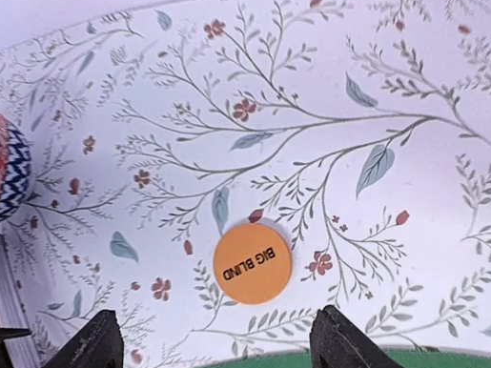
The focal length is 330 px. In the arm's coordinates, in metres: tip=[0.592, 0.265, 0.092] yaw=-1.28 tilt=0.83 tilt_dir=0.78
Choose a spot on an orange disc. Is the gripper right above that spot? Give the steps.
Orange disc: at (252, 261)
Going straight down, the gripper lands at: (289, 288)
Offset right in the image ≈ -0.021 m
Offset up in the image ≈ 0.016 m
Image right, in the arm's axes = (cos(yaw), sin(yaw)) = (cos(-1.28), sin(-1.28)) = (0.287, -0.958)
Image up, in the arm's axes = (-sin(yaw), cos(yaw)) = (0.958, 0.287)
Move = offset right · image right + offset up · image up = -0.021 · (0.287, -0.958) + 0.016 · (0.958, 0.287) = (0.009, 0.025) m
New position = tip + move = (0.592, 0.265) + (0.009, 0.025) = (0.601, 0.290) m
Distance to move = √(0.009² + 0.025²) = 0.027 m
Lined up (within 0.02 m)? 0.027 ≥ 0.02, so no
